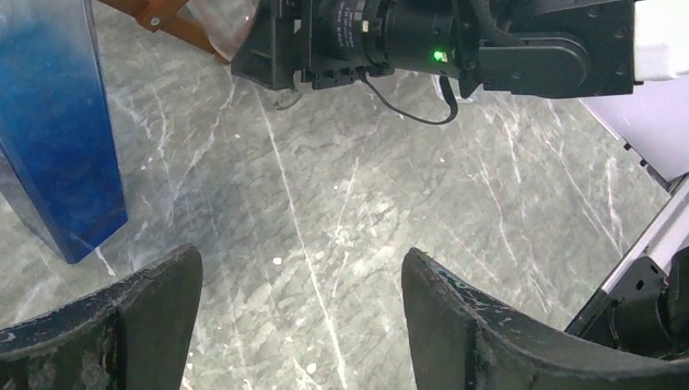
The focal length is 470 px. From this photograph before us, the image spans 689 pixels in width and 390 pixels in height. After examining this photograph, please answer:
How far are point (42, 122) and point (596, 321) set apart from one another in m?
0.51

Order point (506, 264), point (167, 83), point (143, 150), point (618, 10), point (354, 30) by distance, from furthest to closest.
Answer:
1. point (506, 264)
2. point (167, 83)
3. point (143, 150)
4. point (354, 30)
5. point (618, 10)

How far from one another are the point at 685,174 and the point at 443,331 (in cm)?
71.7

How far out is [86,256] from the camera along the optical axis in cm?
36.4

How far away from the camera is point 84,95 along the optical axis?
0.23 metres

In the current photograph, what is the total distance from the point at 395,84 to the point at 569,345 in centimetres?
50.4

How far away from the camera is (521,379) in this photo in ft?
0.22

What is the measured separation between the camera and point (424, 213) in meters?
0.49

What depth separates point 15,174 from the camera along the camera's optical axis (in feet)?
0.77

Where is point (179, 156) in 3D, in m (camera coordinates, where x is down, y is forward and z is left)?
(-0.035, 0.428, 0.152)

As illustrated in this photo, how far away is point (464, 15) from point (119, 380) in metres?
0.25

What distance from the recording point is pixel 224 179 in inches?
17.03

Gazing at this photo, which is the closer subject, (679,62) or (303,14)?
(679,62)

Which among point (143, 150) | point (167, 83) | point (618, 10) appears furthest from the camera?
point (167, 83)

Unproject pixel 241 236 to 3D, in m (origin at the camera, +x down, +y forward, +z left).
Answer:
(0.037, 0.413, 0.092)

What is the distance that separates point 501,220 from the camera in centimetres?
51.8

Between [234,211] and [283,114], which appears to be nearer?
[234,211]

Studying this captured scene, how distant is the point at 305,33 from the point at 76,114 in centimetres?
16.4

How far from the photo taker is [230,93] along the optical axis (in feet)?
1.56

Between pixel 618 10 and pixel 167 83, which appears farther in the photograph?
pixel 167 83

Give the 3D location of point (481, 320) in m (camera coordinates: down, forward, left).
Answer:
(0.023, 0.089, -0.025)

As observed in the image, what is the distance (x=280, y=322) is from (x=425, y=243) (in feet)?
0.55

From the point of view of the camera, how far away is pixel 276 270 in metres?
0.41
